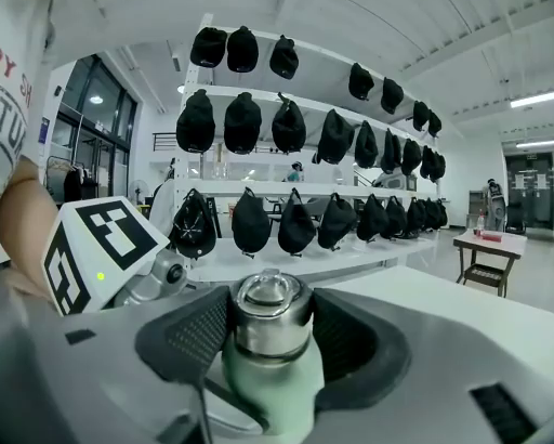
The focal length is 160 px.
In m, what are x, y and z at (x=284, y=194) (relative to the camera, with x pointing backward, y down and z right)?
(-0.678, -0.115, 0.030)

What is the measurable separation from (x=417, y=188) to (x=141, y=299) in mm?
1900

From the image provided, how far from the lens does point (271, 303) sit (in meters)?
0.099

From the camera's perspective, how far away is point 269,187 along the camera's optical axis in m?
0.656

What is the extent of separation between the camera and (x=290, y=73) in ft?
1.968

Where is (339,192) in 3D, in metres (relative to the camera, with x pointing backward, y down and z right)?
(-0.756, -0.140, 0.302)

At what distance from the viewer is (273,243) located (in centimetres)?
99.6

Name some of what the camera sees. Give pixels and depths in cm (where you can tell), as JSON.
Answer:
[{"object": "small table", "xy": [489, 247]}, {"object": "steel lid", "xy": [271, 311], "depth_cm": 9.5}]

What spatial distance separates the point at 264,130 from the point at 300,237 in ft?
2.275

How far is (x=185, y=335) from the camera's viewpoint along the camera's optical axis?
0.216 ft

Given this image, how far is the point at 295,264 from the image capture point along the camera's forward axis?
74.6cm

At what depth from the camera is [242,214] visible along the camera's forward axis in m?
0.562

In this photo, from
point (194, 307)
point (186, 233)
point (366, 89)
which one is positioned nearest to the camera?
point (194, 307)

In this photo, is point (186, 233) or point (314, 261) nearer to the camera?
point (186, 233)

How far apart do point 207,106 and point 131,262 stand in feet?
1.964

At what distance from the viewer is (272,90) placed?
105.1 centimetres

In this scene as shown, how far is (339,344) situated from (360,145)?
882 mm

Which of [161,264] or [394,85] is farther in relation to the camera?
[394,85]
